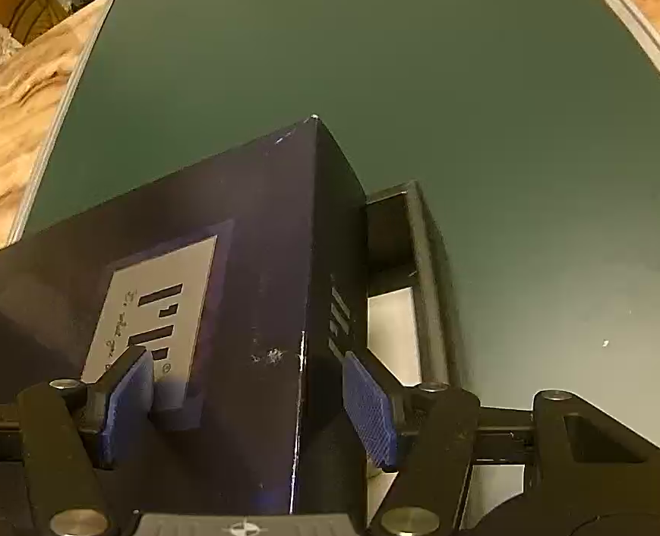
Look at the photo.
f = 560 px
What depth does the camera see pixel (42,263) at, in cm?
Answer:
That's 19 centimeters.
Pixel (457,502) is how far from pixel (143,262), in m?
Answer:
Best guess: 0.13 meters.
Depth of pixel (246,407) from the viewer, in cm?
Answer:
13 centimeters, roughly.
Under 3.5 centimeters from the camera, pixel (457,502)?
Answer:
No
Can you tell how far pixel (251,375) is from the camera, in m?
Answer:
That's 0.13 meters.
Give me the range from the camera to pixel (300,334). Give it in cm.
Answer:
Approximately 13 centimeters.
